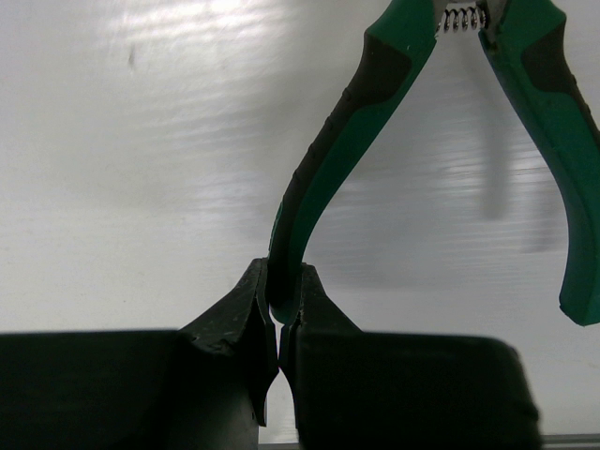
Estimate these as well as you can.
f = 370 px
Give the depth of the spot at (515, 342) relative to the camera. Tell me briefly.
The distance between the lens and the spot at (515, 342) is 21.0 cm.
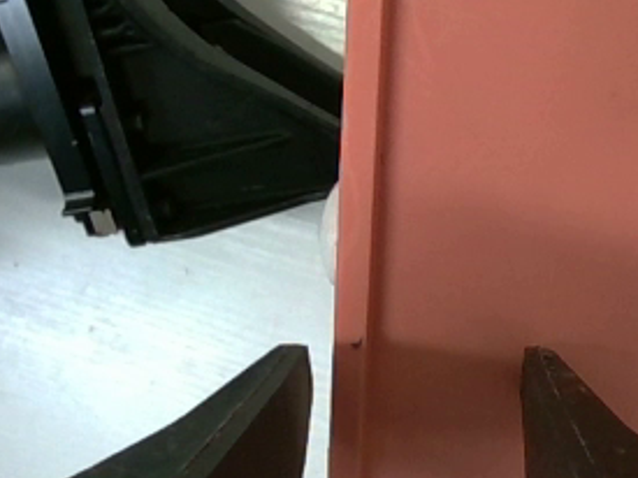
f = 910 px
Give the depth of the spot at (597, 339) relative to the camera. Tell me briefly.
The distance between the lens and the spot at (597, 339) is 14.4 cm.
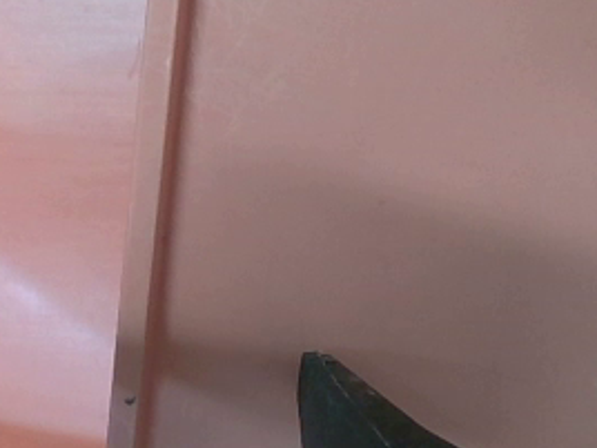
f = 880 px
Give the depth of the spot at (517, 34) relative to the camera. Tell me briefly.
The distance between the lens and the spot at (517, 34) is 13.6 cm.
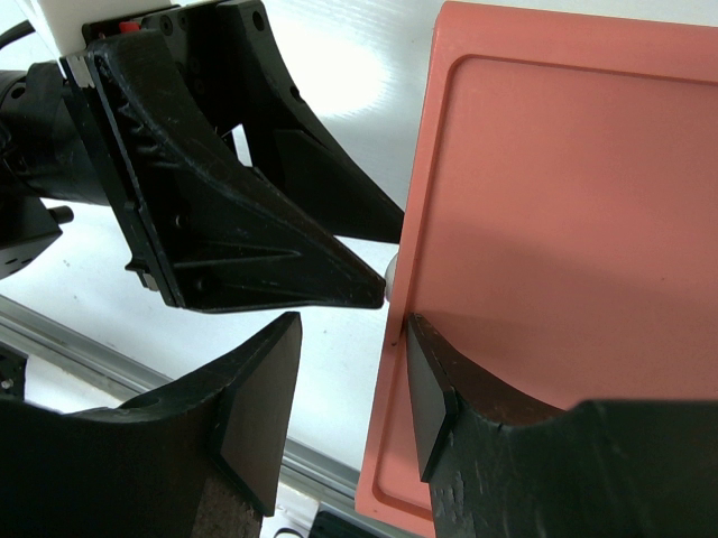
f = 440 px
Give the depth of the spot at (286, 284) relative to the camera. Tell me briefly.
The distance between the lens and the spot at (286, 284) is 16.4 cm.
